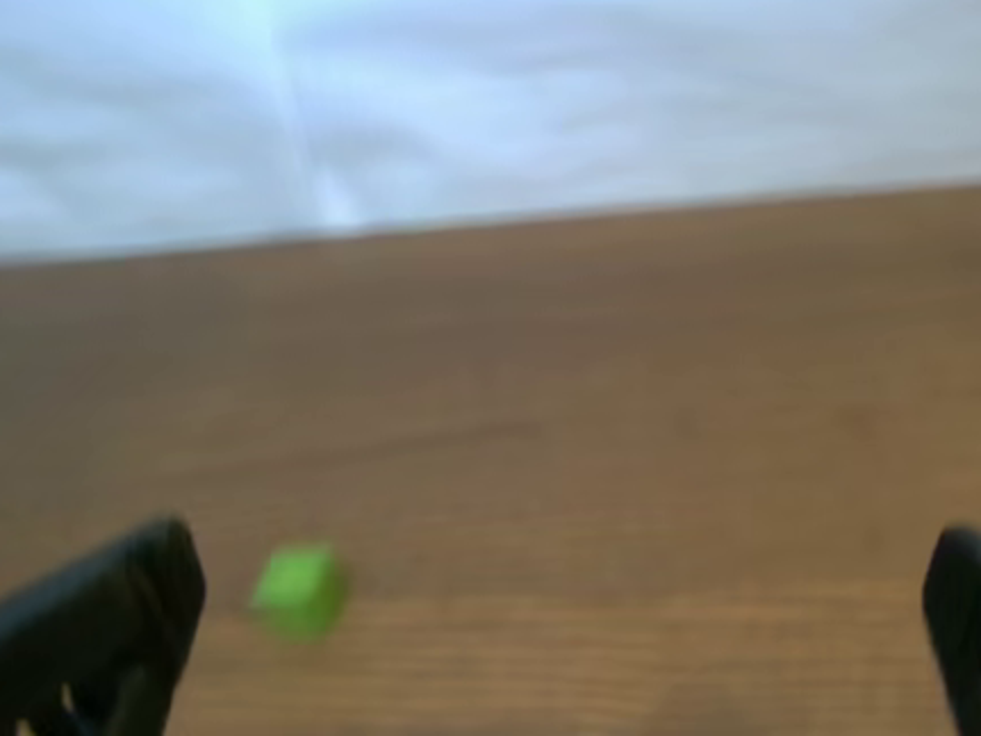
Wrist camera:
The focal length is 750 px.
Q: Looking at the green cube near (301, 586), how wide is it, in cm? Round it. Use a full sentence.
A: The breadth of the green cube near (301, 586) is about 4 cm.
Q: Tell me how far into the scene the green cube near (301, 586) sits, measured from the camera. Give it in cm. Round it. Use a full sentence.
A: From the lens, the green cube near (301, 586) is about 32 cm away.
